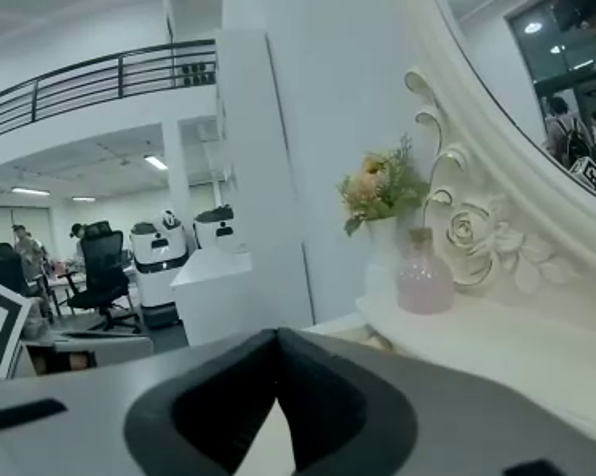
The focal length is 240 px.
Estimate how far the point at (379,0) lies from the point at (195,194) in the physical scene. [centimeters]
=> ~407.4 cm
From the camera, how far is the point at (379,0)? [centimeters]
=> ~31.7 cm
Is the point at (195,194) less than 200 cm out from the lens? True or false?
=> false
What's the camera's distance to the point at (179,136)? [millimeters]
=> ~2717 mm
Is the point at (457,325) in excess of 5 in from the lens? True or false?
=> true
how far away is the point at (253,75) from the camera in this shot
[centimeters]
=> ~94.0 cm
